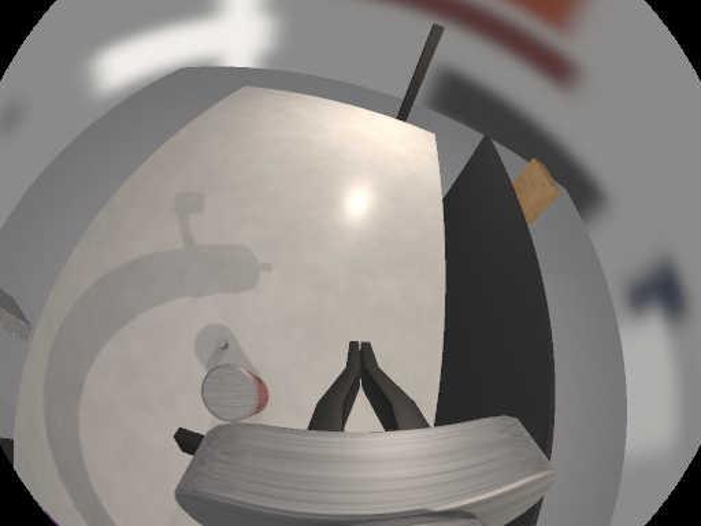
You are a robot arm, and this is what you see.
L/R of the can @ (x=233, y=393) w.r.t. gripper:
left
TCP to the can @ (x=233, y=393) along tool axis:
6 cm
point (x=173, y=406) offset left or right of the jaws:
28 cm to the left
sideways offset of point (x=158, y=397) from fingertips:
31 cm to the left
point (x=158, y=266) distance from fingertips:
45 cm
